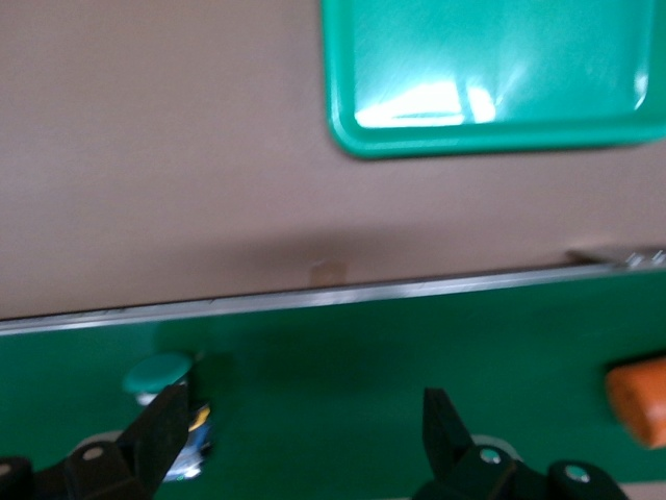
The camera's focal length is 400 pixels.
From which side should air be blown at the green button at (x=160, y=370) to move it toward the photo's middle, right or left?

left

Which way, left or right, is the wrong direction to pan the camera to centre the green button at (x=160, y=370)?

right

